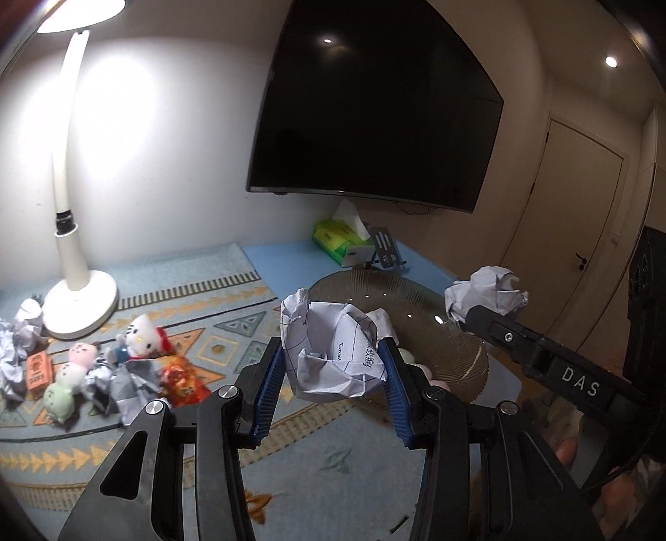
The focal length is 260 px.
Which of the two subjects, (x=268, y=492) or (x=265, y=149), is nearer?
(x=268, y=492)

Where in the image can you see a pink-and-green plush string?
(69, 381)

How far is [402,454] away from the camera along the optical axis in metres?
0.23

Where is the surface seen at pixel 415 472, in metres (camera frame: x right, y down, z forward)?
(0.092, 0.211, 0.207)

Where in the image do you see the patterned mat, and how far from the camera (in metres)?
(217, 345), 0.301 metres

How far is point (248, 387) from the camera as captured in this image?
3.18 inches

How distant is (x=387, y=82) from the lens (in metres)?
0.38

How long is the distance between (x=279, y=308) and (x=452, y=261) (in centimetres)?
121.4

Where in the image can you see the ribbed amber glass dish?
(450, 349)

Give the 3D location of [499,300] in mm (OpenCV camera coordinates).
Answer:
(129, 17, 163)

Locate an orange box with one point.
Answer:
(40, 370)

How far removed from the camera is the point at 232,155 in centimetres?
40.4

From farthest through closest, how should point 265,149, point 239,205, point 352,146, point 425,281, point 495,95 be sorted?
point 495,95 > point 425,281 > point 239,205 > point 352,146 > point 265,149

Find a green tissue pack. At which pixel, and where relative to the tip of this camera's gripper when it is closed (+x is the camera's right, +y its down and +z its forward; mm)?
(341, 244), offset (25, -107, 420)

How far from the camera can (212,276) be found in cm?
41.8

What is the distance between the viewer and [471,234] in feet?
4.31

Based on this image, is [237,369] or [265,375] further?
[237,369]

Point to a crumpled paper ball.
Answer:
(335, 354)

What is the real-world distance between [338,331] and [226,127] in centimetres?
42.4

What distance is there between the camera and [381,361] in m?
0.10

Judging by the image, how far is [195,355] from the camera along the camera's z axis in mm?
276

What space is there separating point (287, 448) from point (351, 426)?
7.7 cm
